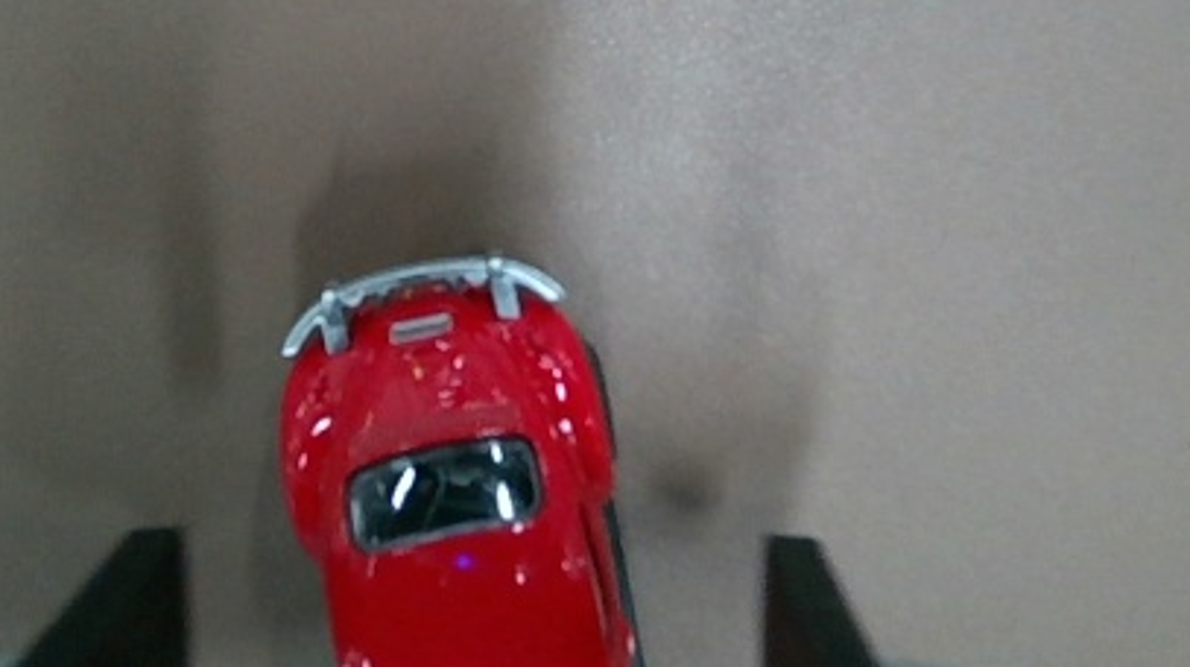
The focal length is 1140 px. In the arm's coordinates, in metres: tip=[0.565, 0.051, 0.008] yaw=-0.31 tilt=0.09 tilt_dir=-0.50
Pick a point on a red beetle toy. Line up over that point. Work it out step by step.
Red beetle toy: at (478, 586)
Spot straight below the gripper: (485, 577)
Offset right in the image ≈ -0.002 m
Offset up in the image ≈ 0.012 m
Image right, in the arm's axes = (cos(yaw), sin(yaw)) = (cos(-0.31), sin(-0.31)) = (0.952, -0.305)
Image up, in the arm's axes = (-sin(yaw), cos(yaw)) = (0.305, 0.952)
Move = offset right × image right + offset up × image up = -0.002 × (0.952, -0.305) + 0.012 × (0.305, 0.952) = (0.002, 0.012) m
Goal = tip + move = (0.565, 0.051) + (0.002, 0.012) = (0.567, 0.063) m
Distance to move = √(0.002² + 0.012²) = 0.012 m
Lined up to begin with (within 0.02 m)? 0.012 < 0.02, so yes
